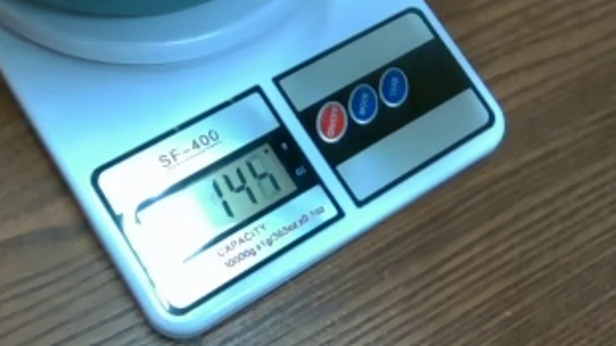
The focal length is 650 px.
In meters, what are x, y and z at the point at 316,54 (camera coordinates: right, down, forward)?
(0.003, -0.043, 0.242)

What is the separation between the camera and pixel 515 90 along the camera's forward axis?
27.8 centimetres

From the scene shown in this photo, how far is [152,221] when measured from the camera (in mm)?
208

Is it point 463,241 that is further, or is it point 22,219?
point 463,241

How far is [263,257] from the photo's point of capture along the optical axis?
21.1cm

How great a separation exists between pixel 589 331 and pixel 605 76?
114mm

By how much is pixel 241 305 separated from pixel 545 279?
115 mm

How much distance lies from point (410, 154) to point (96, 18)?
0.12 m

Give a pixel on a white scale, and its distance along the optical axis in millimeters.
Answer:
(408,136), 240 millimeters

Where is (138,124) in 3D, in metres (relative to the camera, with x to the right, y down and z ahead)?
(-0.058, -0.016, 0.219)

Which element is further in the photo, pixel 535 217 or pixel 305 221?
pixel 535 217

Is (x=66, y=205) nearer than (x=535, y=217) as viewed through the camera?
Yes

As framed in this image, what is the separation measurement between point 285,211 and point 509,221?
9.0 centimetres

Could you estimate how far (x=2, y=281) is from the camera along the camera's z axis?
0.21 metres

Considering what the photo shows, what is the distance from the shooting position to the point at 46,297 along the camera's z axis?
0.686 feet

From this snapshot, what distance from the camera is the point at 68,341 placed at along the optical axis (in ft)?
0.67

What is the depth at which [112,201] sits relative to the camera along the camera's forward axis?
20.7cm

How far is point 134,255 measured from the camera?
0.20m
